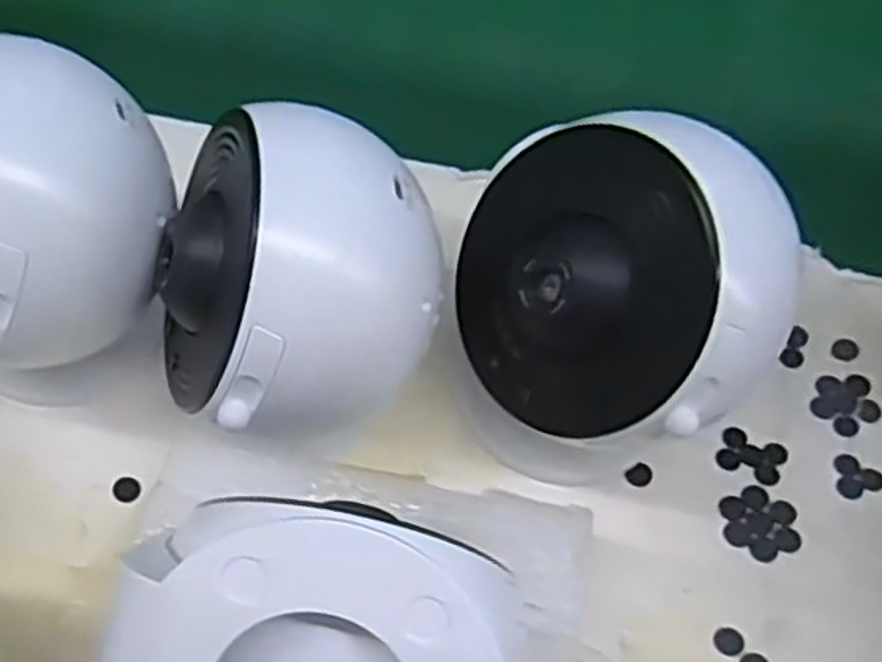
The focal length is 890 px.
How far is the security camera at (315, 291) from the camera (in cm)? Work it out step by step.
Edge pixels: (298, 103), (298, 440)
True span: about 10.6 cm
Span in the image = 440 - 103 = 337 px
Depth = focal length * true span / span in the image = 890 * 10.6 / 337 = 28.0 cm
